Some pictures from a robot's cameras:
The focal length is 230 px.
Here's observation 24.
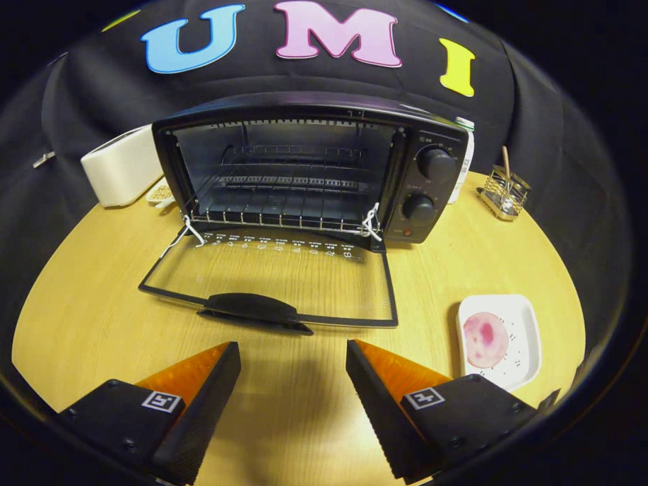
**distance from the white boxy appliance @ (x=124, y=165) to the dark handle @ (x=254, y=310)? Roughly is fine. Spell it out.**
Seventeen inches.

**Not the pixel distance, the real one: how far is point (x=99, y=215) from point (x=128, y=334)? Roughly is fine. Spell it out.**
Fifteen inches.

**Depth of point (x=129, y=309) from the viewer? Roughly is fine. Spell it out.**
Eight inches.

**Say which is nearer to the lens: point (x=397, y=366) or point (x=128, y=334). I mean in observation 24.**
Point (x=397, y=366).

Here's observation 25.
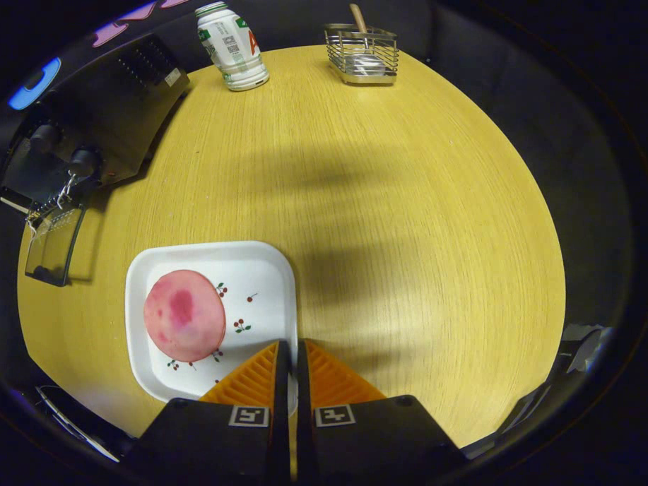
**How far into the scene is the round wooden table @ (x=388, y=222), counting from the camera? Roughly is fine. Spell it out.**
Seven inches.

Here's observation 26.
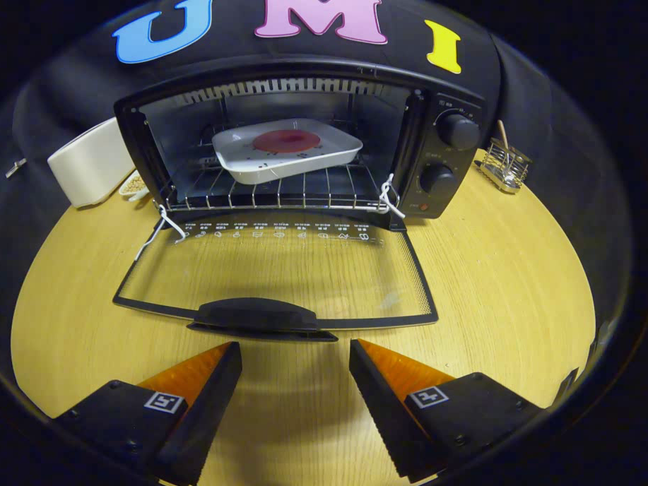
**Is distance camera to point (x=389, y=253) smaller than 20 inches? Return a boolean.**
True

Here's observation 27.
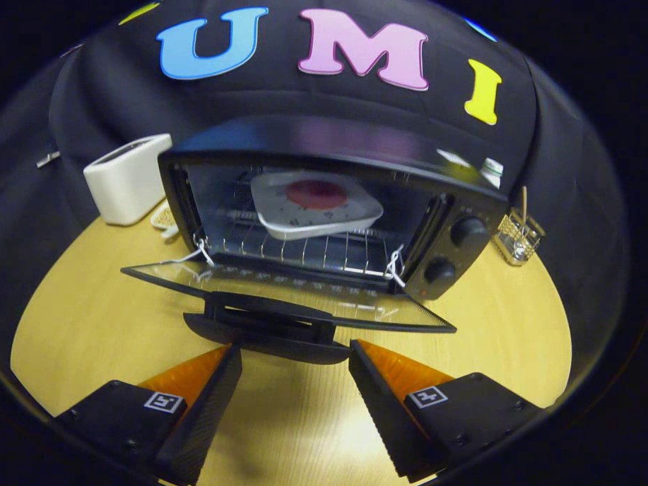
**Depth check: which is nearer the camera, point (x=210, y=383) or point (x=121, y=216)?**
Point (x=210, y=383).

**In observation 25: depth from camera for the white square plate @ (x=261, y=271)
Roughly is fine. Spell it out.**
Seven inches.

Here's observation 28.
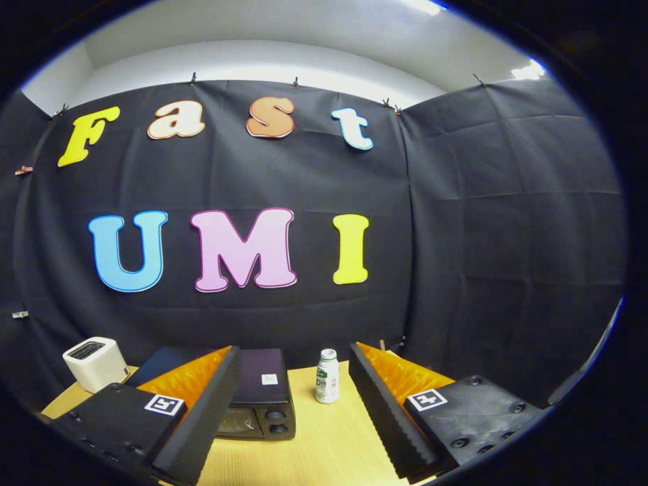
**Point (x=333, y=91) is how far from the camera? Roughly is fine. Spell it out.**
Thirty-nine inches.

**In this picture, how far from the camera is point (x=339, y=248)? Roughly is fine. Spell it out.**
Thirty-six inches.

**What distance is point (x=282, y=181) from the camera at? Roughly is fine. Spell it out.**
Thirty-three inches.

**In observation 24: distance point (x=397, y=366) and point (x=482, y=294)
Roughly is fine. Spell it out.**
Ten inches.

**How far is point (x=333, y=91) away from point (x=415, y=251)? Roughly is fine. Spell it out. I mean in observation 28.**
Forty-one inches.

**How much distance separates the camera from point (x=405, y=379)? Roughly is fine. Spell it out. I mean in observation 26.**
Three inches.

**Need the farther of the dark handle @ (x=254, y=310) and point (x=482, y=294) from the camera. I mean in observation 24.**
Point (x=482, y=294).

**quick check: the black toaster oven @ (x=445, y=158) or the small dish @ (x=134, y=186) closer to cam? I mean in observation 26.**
The black toaster oven.

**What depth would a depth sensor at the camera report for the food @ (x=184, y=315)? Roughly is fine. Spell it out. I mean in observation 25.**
Six inches.

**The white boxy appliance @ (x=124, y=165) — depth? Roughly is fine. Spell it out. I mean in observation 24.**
Twelve inches.

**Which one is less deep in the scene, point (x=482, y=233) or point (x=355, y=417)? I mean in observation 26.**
Point (x=355, y=417).

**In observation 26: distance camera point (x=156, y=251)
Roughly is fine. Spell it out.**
Nine inches.

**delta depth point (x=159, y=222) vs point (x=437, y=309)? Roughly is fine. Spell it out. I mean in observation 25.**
One inch.

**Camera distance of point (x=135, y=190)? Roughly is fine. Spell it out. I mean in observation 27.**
Thirteen inches.

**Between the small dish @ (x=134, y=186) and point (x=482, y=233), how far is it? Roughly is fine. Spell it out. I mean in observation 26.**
Twenty-two inches.

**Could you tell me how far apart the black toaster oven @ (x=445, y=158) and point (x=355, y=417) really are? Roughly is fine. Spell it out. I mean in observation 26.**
Eleven inches.

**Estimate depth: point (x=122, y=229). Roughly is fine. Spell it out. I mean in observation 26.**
Ten inches.

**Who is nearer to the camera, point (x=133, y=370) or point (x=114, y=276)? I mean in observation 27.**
Point (x=133, y=370).

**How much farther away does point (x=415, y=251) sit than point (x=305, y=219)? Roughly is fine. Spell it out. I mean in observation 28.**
Eight inches.

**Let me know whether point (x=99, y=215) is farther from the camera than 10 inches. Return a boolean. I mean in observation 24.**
True

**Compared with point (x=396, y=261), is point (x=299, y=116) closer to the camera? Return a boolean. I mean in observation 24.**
True

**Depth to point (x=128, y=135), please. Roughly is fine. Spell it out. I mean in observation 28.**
Twenty-three inches.

